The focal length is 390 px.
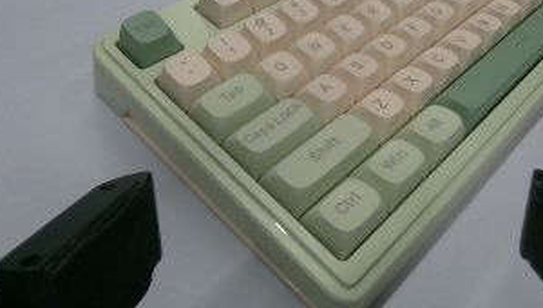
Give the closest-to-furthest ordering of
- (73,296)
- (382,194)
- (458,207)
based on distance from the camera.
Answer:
(73,296) < (382,194) < (458,207)

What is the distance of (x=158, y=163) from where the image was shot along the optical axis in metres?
0.162

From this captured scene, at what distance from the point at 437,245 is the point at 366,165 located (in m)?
0.043

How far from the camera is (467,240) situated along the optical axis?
0.139 meters

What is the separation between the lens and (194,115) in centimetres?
14.0

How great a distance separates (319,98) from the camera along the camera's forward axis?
0.141 metres

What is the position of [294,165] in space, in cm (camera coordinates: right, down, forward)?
(0.7, 0.4, 12.4)

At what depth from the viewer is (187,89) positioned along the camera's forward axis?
141 millimetres

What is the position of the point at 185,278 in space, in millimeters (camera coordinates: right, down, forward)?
(-29, 42, 133)

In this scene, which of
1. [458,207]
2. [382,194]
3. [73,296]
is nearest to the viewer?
[73,296]

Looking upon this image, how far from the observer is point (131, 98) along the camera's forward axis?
0.151 m

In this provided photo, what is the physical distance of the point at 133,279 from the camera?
80 mm

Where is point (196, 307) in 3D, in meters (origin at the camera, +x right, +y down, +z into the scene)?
(-0.024, 0.049, 0.127)

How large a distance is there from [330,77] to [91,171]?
0.101m

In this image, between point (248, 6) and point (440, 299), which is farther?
point (248, 6)

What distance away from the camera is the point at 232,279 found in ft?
0.433

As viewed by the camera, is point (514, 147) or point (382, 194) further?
point (514, 147)

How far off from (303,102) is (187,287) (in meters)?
0.075

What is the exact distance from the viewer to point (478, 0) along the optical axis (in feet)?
0.610

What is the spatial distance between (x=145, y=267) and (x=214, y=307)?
0.049 m

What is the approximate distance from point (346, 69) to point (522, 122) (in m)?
0.073

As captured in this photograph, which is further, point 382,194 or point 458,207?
point 458,207

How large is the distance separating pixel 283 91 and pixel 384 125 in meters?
0.039
